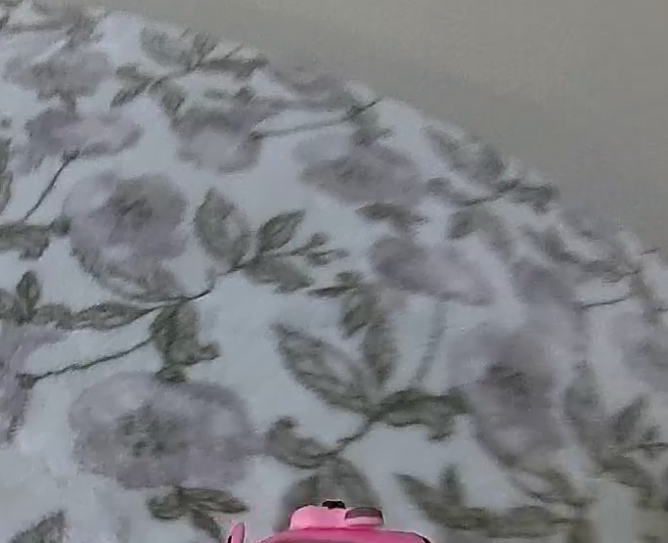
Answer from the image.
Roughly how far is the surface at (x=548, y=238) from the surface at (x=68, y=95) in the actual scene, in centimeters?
About 31.1 cm
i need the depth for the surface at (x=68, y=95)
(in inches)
About 13.7 in
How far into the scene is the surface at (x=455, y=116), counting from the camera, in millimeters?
About 422 mm
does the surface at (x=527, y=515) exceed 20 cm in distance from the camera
Yep
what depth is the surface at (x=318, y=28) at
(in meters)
About 0.412 m
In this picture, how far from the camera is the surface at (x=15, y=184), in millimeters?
About 292 mm
